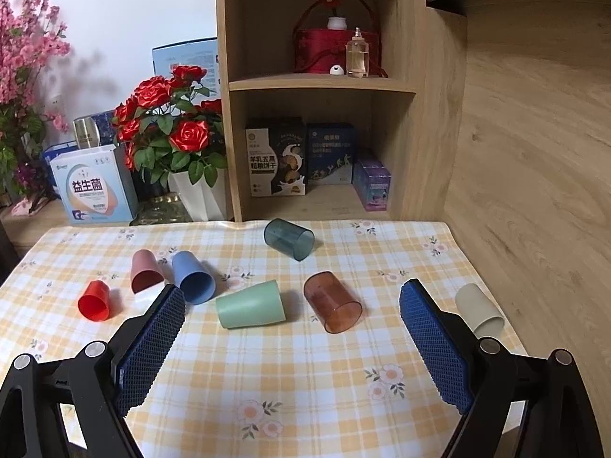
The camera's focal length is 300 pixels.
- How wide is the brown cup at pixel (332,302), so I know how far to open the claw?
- around 6.6cm
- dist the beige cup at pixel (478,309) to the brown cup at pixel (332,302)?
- around 25.3cm
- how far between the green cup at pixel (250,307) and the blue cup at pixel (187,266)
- around 14.6cm
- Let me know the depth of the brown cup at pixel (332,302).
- around 44.2cm
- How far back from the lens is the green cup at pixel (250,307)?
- around 45.0cm
